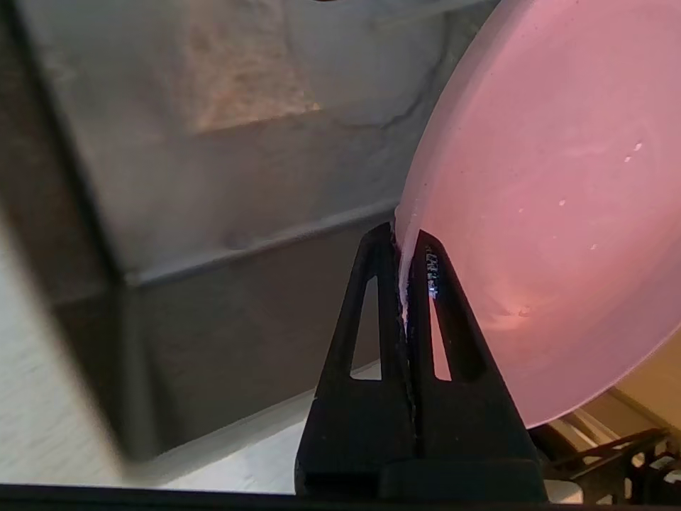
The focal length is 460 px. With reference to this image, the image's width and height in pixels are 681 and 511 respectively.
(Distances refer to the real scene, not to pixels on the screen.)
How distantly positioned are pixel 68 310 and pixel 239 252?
0.735 feet

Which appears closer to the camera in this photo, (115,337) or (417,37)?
(115,337)

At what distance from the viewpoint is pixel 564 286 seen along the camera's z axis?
0.655ft

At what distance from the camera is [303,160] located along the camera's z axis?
46.3cm

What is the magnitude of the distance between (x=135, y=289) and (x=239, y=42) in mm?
233

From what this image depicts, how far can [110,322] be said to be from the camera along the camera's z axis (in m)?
0.34

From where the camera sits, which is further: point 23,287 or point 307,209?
point 307,209

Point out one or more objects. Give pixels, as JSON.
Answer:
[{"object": "pink plate", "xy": [597, 191]}]

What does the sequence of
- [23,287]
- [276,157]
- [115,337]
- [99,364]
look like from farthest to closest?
[276,157], [115,337], [99,364], [23,287]

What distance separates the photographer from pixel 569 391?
0.640 feet

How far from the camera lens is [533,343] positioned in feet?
0.65

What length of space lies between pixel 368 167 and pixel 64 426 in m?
0.37

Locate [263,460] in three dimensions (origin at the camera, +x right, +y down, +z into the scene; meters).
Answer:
(-0.048, 0.127, 0.289)

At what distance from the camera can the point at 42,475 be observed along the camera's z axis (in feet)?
0.73

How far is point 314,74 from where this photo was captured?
0.44 meters

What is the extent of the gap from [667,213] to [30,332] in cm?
28.3

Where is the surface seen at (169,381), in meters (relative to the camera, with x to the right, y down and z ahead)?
(-0.113, 0.083, 0.311)

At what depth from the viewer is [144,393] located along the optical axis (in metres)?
0.30
